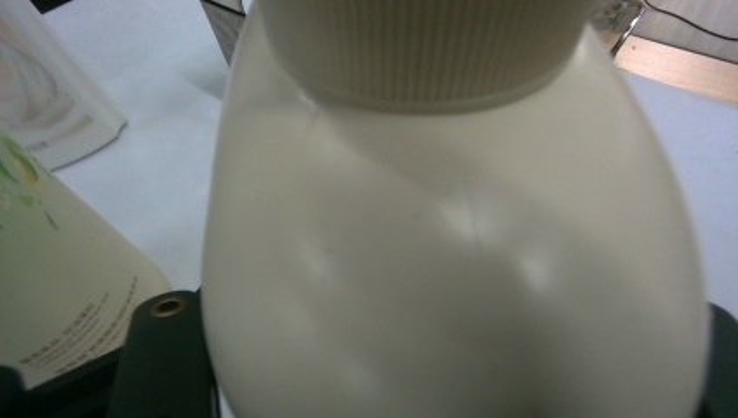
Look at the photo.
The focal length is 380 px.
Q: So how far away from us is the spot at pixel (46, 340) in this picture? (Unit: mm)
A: Roughly 146 millimetres
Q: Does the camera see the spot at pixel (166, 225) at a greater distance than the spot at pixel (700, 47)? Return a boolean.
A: False
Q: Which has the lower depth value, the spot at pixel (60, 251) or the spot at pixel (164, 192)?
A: The spot at pixel (60, 251)
